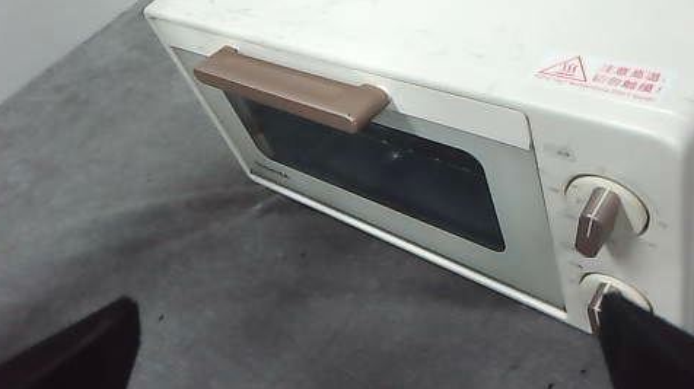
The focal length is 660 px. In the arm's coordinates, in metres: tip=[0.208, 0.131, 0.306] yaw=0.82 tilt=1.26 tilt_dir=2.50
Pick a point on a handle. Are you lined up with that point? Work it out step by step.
Handle: pixel (338, 105)
Where the gripper would land, going straight down: below the image
Gap right in the image ~ -0.045 m
Gap up in the image ~ 0.200 m
Image right, in the arm's axes = (cos(yaw), sin(yaw)) = (cos(0.82), sin(0.82)) = (0.682, 0.731)
Image up, in the arm's axes = (-sin(yaw), cos(yaw)) = (-0.731, 0.682)
Move = gap right * image right + gap up * image up = -0.045 * (0.682, 0.731) + 0.200 * (-0.731, 0.682) = (-0.177, 0.104) m
Target = tip + move = (0.208, 0.131) + (-0.177, 0.104) = (0.031, 0.235) m
Distance to move = sqrt((-0.177)**2 + 0.104**2) = 0.205 m
Lined up (within 0.02 m)? 0.205 >= 0.02, so no
